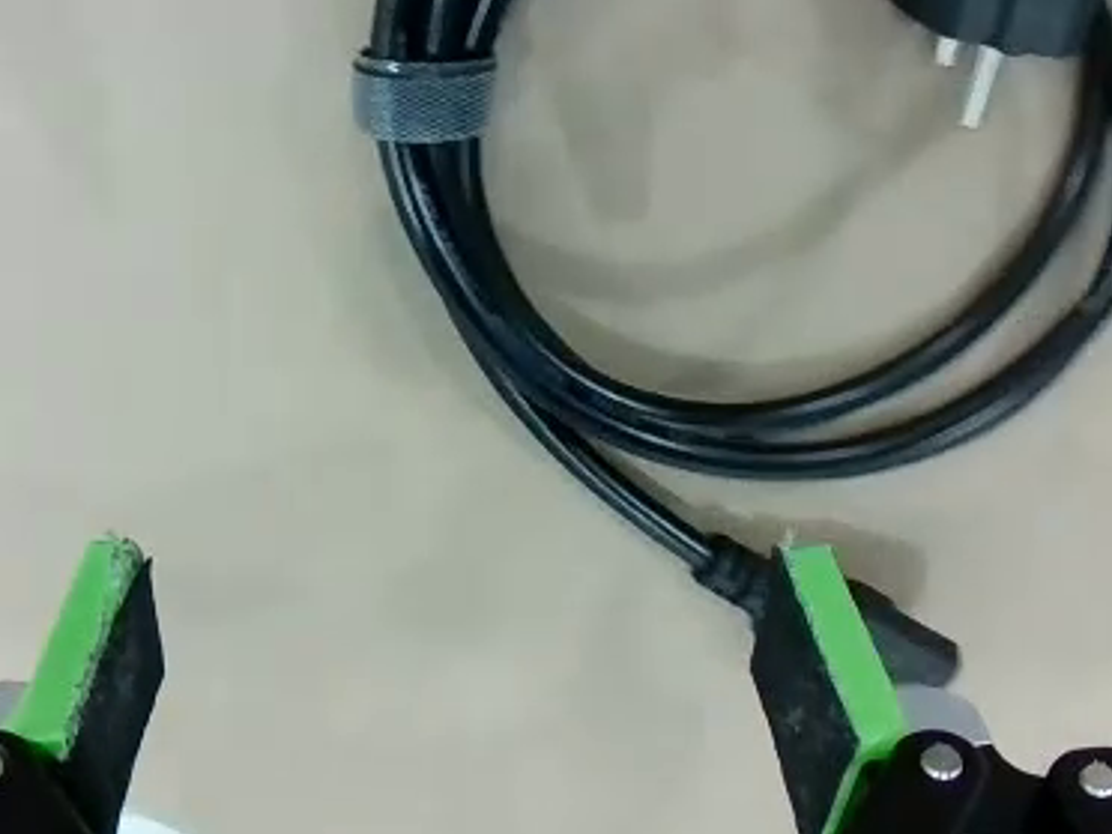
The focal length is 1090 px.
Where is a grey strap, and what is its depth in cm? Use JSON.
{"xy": [402, 100], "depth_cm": 16.2}
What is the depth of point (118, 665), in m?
0.122
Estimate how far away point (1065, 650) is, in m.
0.223
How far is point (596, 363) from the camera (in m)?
0.200
